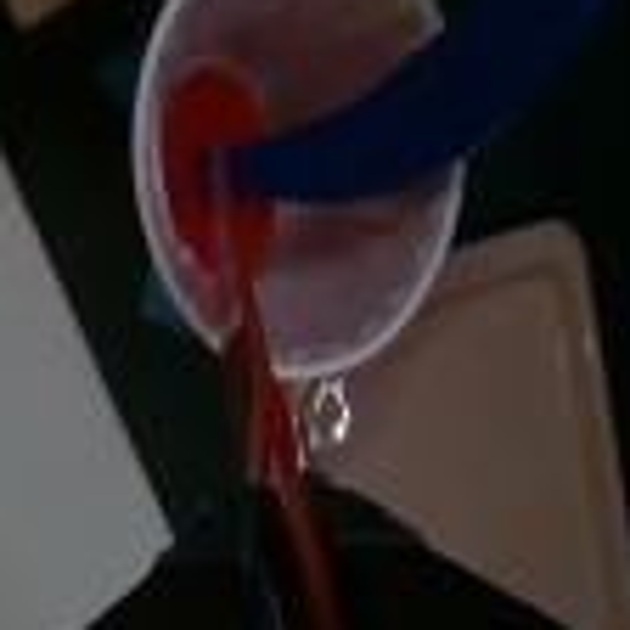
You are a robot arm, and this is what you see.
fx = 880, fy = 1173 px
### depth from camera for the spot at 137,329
The spot at 137,329 sits about 38.3 centimeters away.

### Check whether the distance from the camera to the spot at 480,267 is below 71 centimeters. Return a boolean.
true

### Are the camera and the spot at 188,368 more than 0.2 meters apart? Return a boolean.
true

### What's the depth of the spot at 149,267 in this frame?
It's 38.3 centimeters away.

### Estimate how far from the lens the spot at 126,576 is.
About 38.4 centimeters.

